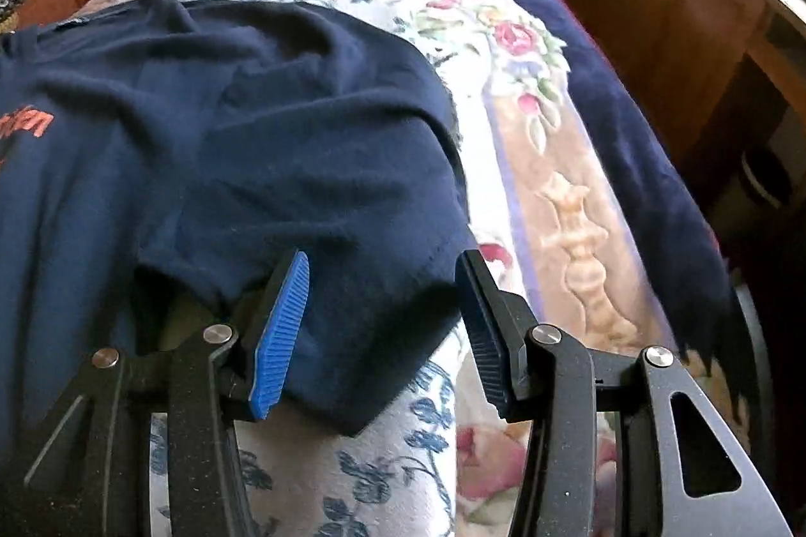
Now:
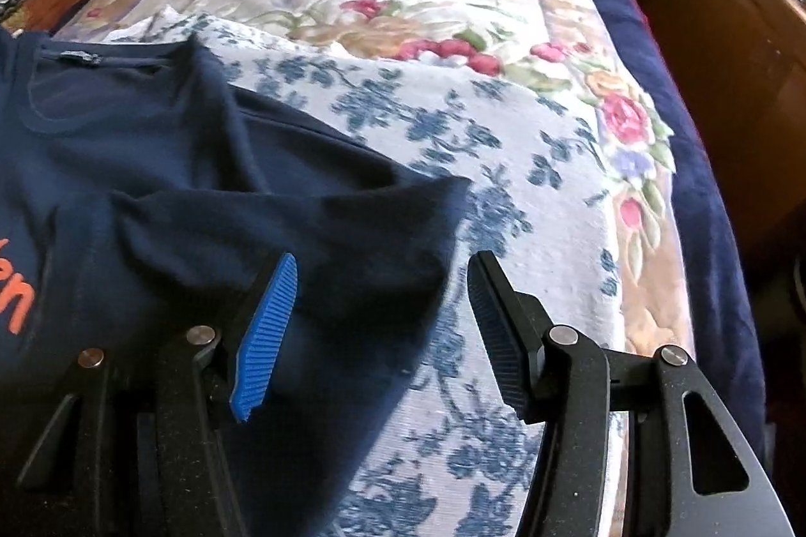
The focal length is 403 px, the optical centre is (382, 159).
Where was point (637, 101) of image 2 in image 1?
[527, 25]
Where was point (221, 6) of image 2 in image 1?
hidden
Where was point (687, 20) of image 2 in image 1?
out of view
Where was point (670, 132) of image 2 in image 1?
[563, 44]
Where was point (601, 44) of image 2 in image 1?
out of view
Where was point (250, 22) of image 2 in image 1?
hidden
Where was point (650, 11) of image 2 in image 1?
out of view
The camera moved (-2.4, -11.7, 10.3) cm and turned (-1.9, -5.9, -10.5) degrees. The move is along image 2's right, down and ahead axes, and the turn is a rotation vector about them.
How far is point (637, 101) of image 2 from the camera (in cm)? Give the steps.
Same point in image 1: (527, 25)
Lens distortion: too large to triangulate
Depth ≈ 53.8 cm
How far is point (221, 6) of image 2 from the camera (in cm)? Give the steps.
Same point in image 1: hidden, so can't triangulate
Depth ≈ 71.2 cm
